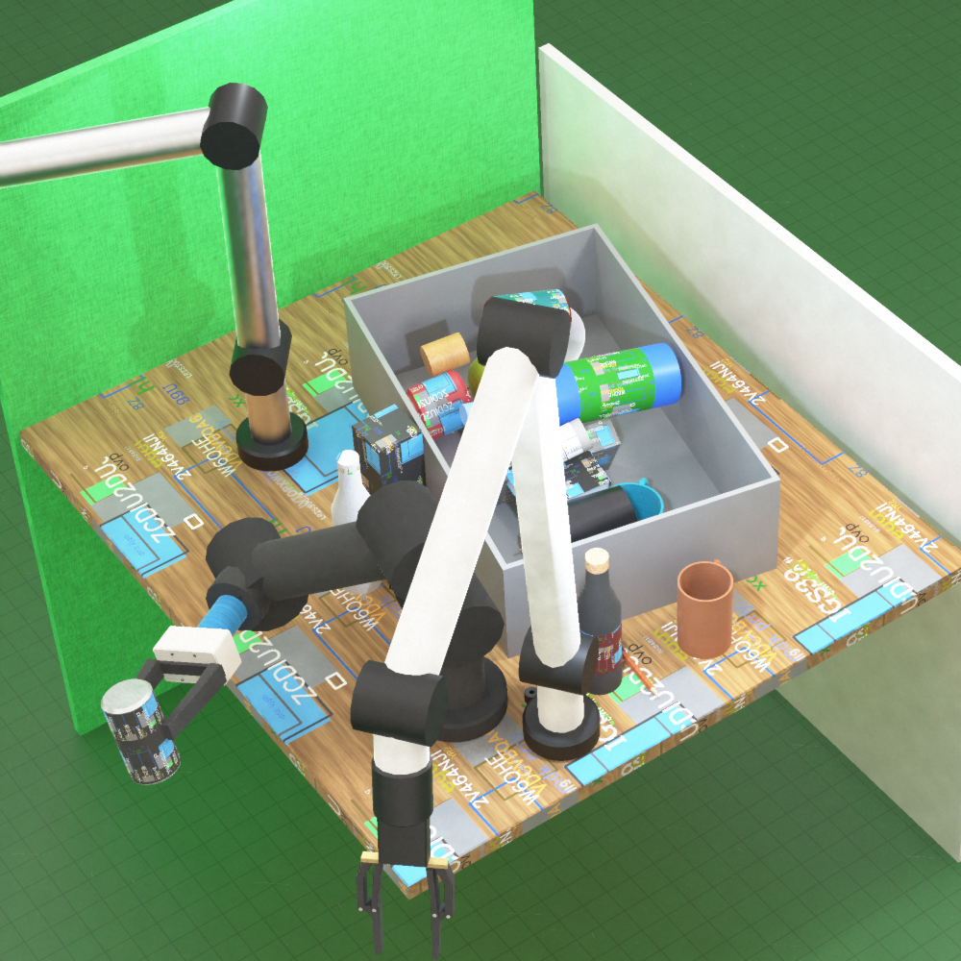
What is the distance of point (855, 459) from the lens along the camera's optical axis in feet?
13.083

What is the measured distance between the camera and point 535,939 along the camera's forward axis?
13.735 feet

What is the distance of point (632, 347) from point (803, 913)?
90.7 centimetres

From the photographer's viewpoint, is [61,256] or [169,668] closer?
[169,668]

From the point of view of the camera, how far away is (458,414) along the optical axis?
3.934 metres

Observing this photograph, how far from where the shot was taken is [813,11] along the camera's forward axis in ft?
19.362

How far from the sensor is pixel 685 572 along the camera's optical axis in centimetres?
364.0

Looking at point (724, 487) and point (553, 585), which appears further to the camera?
point (724, 487)

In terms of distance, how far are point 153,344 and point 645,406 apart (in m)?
0.771

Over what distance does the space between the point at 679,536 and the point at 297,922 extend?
0.993 metres

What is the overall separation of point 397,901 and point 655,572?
0.850 m

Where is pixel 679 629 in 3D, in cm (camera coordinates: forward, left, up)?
(366.2, -26.5, -19.9)

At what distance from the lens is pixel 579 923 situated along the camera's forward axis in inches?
165.53

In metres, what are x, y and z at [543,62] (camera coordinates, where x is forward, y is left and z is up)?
(4.266, -0.097, 0.646)

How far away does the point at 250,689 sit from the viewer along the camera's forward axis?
12.034ft

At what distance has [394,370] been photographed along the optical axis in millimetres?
4094

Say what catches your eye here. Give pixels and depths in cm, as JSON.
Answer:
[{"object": "mug", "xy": [704, 609], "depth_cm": 360.3}, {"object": "pencil", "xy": [638, 672], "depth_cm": 364.6}]

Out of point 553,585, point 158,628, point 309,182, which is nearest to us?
point 553,585
